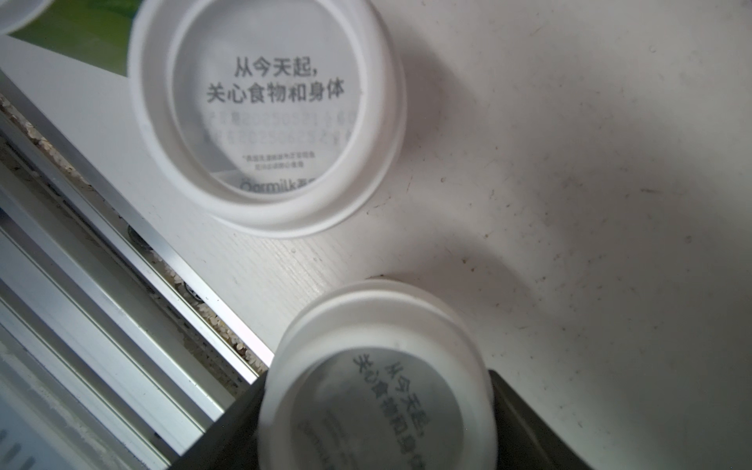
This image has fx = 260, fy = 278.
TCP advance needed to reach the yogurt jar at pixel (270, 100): 1.8 centimetres
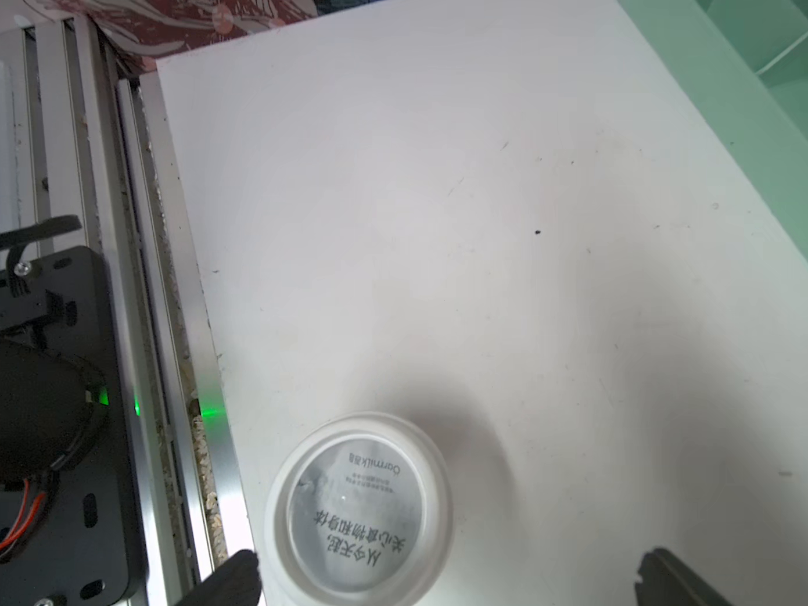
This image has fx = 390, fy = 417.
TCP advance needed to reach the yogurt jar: 3.3 centimetres
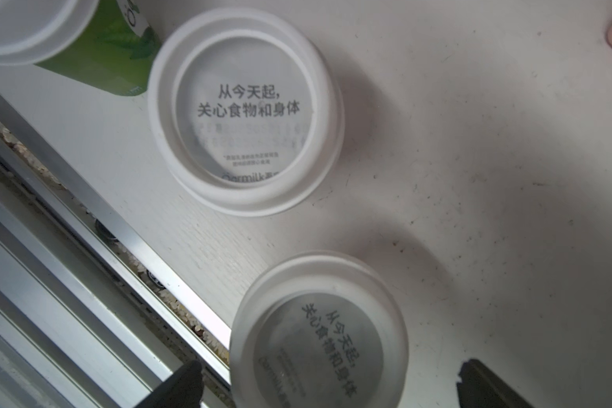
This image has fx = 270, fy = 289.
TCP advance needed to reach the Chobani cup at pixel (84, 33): 6.7 centimetres
